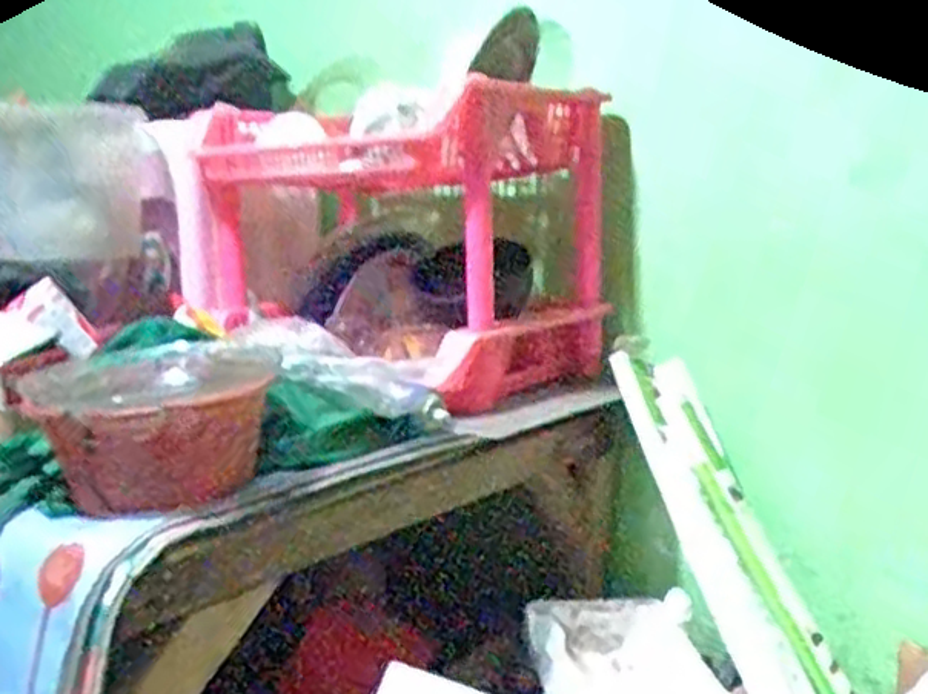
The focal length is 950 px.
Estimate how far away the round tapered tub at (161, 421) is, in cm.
83.2
